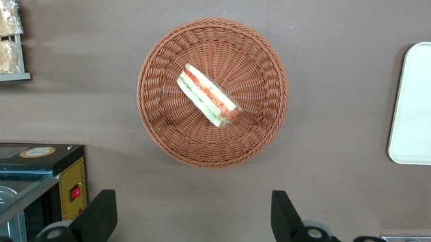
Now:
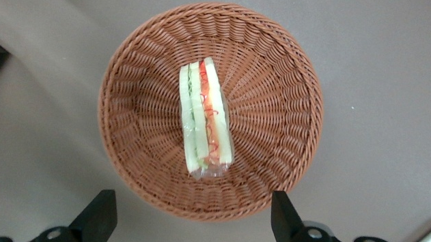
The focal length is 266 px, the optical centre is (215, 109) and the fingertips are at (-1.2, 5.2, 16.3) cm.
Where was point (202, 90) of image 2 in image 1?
[195, 83]
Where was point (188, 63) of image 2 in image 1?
[178, 75]
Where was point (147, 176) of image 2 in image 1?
[205, 154]
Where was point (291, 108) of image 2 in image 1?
[264, 69]
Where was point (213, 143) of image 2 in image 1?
[219, 104]
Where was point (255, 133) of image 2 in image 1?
[247, 97]
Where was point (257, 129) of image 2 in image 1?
[248, 93]
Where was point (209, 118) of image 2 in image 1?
[209, 94]
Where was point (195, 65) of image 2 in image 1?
[183, 73]
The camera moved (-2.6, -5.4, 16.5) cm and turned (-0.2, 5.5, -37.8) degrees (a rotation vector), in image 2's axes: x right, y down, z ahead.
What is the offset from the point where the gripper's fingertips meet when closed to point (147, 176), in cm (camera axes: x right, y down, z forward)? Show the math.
In image 1: (205, 154)
Lens distortion: small
Corrected for the turn = (205, 154) rotated by (0.2, -5.5, 37.8) degrees = (155, 130)
Disparity in y = 130 - 176 = -46 px
Pixels from centre = 130 - 109 = 21 px
Depth = (focal length * move down - pixels from centre * move ahead) / disparity = (266 * (-5.4) - 21 * 16.5) / (-46) = (-1436.4 - 346.5) / (-46) = -1782.9 / (-46) = 38.8 cm
Right of the camera = (x - centre x) * depth / focal length = (147 - 215) * 38.8 / 266 = -9.9 cm
Down from the camera = (y - centre y) * depth / focal length = (176 - 109) * 38.8 / 266 = 9.8 cm
From the fingertips = (right, down, depth) - fingertips = (-9.9, 9.8, 38.8) - (-1.2, 5.2, 16.3) = (-8.7, 4.6, 22.5) cm
Between the fingers? no
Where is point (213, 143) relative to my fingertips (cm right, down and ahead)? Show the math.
In image 1: (219, 104)
Lens distortion: small
Corrected for the turn = (219, 104) rotated by (0.2, -5.5, 37.8) degrees = (198, 98)
Disparity in y = 98 - 143 = -45 px
Pixels from centre = 98 - 109 = -11 px
Depth = (focal length * move down - pixels from centre * move ahead) / disparity = (266 * (-5.4) - (-11) * 16.5) / (-45) = (-1436.4 - (-181.5)) / (-45) = -1254.9 / (-45) = 27.9 cm
Right of the camera = (x - centre x) * depth / focal length = (213 - 215) * 27.9 / 266 = -0.2 cm
Down from the camera = (y - centre y) * depth / focal length = (143 - 109) * 27.9 / 266 = 3.6 cm
From the fingertips = (right, down, depth) - fingertips = (-0.2, 3.6, 27.9) - (-1.2, 5.2, 16.3) = (1.0, -1.6, 11.6) cm
Between the fingers? no
